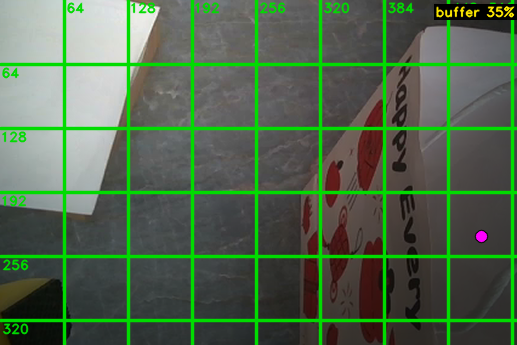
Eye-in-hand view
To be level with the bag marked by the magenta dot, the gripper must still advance 21.9 centimeters.
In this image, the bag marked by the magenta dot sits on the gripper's right.
